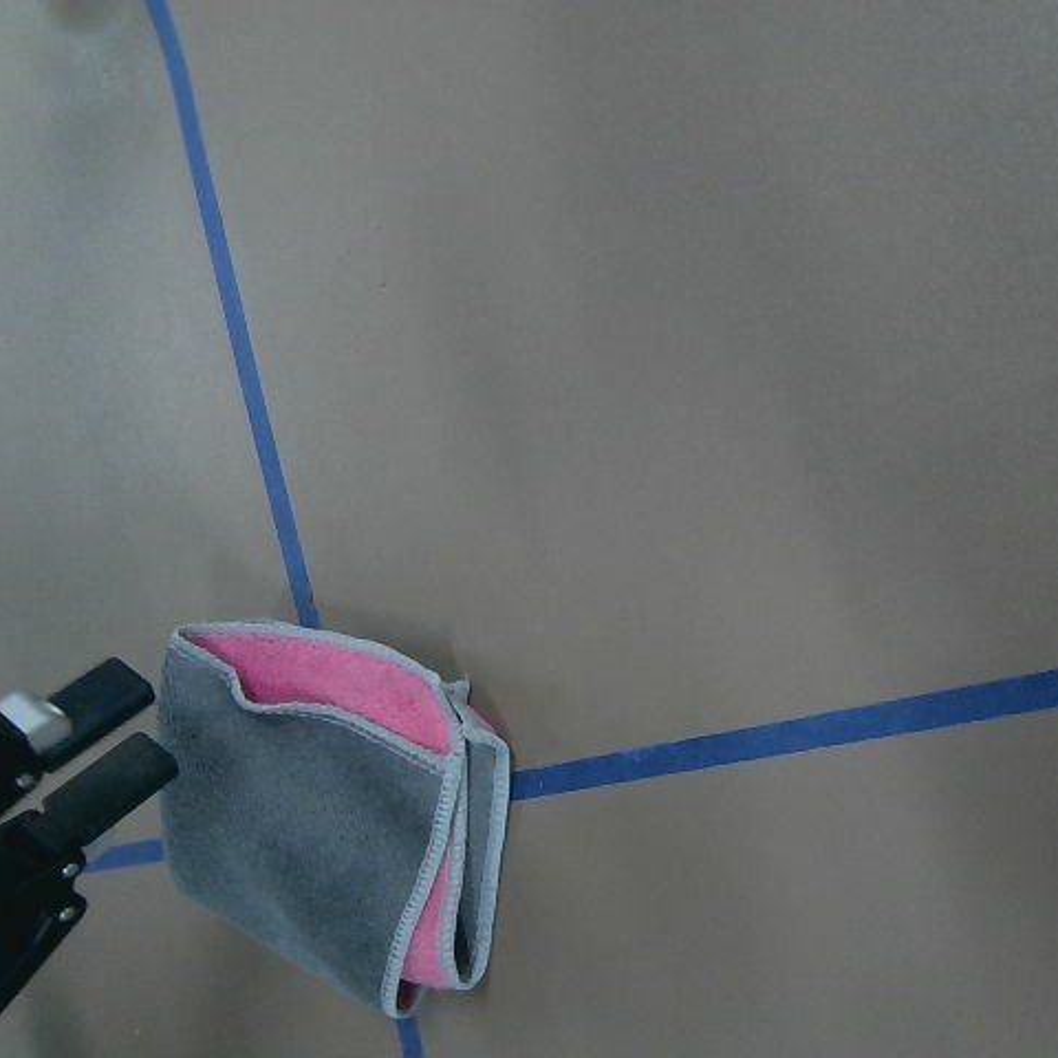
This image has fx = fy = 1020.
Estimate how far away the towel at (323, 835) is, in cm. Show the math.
Real size ≈ 12.9 cm
Edges: (307, 970), (347, 638)
Apparent size = √((347 - 307)² + (970 - 638)²) = 334 px
Distance = focal length × real size / apparent size = 1020 × 12.9 / 334 = 39.4 cm
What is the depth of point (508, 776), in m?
0.353
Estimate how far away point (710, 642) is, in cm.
31.9
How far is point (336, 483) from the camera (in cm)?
38.9
